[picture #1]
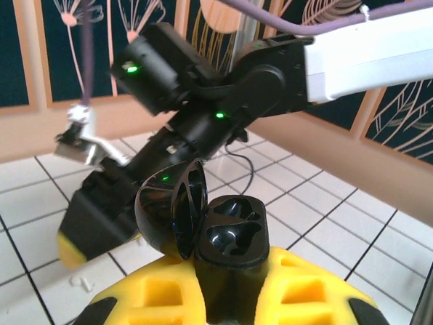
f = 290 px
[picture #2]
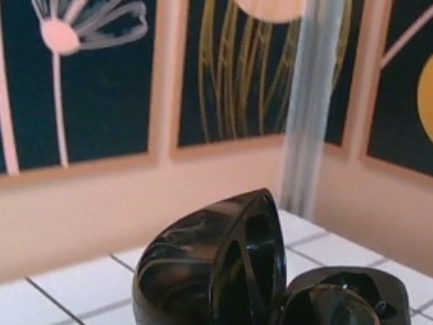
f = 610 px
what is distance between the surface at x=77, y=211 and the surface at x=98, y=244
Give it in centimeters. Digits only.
5.4
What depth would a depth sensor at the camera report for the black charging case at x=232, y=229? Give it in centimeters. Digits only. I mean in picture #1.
8.7
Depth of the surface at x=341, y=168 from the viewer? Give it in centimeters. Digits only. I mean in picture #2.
89.2
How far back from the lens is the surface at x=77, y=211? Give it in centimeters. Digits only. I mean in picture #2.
69.6
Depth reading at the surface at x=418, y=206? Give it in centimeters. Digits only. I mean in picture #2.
80.0
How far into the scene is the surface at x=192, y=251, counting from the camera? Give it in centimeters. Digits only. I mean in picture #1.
8.0
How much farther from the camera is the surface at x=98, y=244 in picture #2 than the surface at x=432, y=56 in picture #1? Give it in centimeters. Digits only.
50.1
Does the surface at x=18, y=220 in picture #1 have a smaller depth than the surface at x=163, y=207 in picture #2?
Yes
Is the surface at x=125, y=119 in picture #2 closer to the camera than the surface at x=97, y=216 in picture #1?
No
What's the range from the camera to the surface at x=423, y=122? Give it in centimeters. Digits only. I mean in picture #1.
66.3
